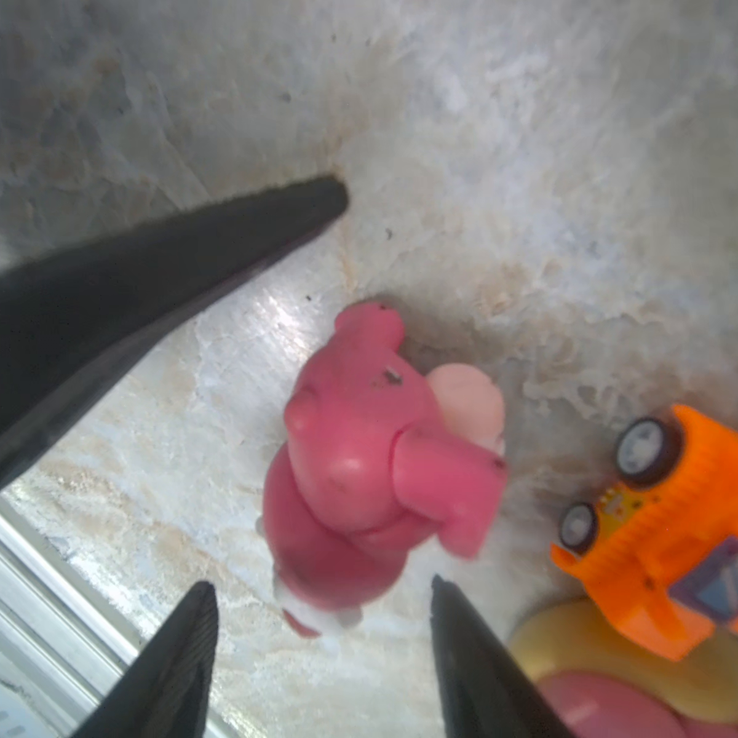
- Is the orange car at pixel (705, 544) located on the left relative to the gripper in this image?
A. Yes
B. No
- B
